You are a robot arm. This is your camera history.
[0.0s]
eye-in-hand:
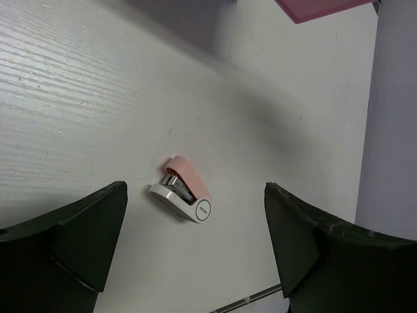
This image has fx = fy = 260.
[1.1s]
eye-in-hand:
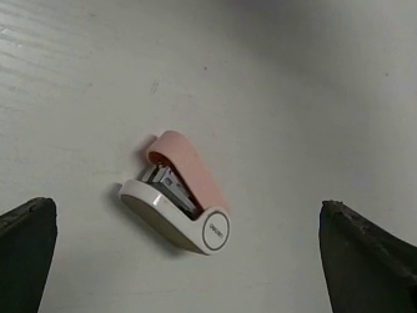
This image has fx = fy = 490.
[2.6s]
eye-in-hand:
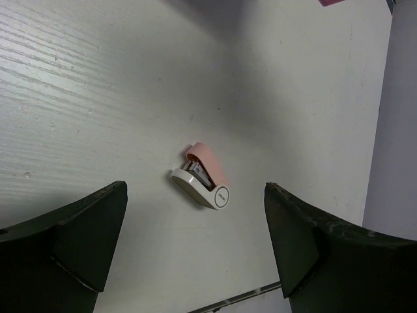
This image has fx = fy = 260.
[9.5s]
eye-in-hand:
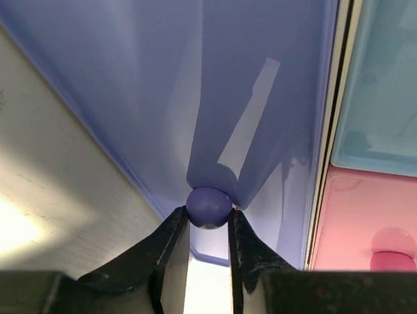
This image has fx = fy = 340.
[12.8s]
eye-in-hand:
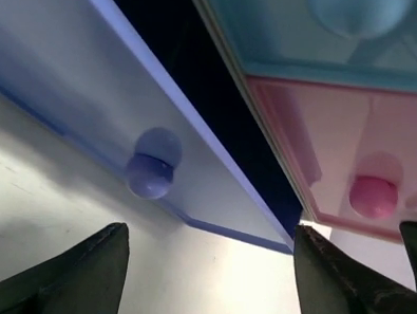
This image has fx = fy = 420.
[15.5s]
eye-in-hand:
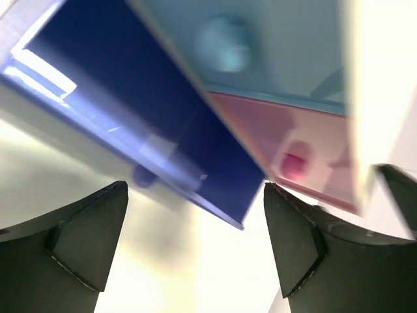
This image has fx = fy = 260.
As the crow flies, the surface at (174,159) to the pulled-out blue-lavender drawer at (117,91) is 9.3 cm.
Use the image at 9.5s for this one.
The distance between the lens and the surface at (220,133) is 10.6 cm.
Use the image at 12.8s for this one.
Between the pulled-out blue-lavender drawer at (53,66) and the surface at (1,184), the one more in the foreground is the pulled-out blue-lavender drawer at (53,66).
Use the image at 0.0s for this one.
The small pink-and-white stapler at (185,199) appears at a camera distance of 24.1 cm.
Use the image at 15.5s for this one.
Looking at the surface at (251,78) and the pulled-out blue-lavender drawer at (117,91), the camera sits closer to the surface at (251,78).
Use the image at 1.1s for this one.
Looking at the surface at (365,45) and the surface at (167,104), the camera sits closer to the surface at (167,104).
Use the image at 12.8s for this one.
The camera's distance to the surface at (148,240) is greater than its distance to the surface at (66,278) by 14.9 cm.
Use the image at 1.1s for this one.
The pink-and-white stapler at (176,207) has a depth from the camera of 24.0 cm.
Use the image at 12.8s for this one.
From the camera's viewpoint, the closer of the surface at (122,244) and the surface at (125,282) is the surface at (122,244).
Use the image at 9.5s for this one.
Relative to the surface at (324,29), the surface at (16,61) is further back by 2.3 cm.
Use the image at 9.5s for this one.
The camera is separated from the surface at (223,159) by 11.8 cm.
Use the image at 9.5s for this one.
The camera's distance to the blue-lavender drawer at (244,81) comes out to 8.8 cm.
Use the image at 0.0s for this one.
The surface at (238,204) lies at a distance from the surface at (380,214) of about 56.5 cm.
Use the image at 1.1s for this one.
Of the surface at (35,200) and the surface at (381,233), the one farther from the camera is the surface at (35,200).
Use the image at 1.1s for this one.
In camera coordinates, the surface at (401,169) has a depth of 47.9 cm.
